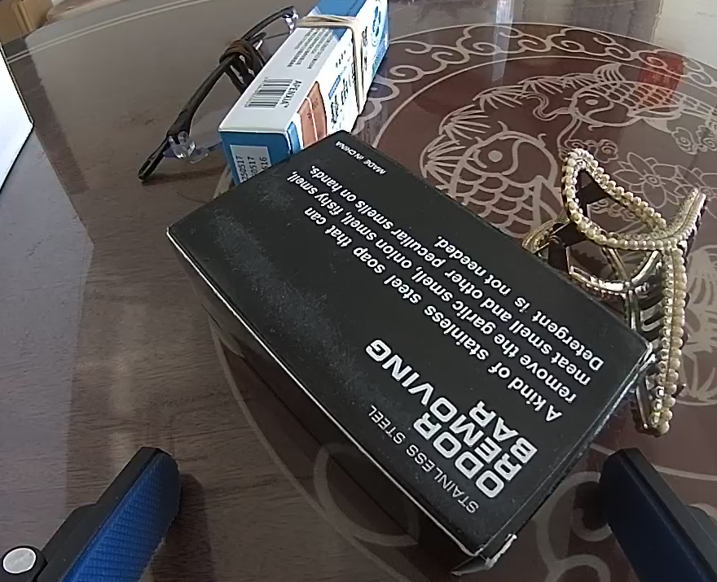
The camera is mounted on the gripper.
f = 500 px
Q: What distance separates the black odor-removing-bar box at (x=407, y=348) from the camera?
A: 0.094 m
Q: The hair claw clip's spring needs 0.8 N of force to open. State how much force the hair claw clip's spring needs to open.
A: The hair claw clip's spring needs 0.8 N of force to open.
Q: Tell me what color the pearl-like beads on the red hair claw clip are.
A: The hair claw clip is not red; it is gold-toned, with cream-colored pearl-like beads.
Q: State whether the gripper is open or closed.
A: Open
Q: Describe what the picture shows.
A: A black box with white lettering lies on a shiny dark table with a fish design, with a beaded gold hair clip, a pair of glasses and a blue and white box nearby, and two gripper fingers at the bottom edge.
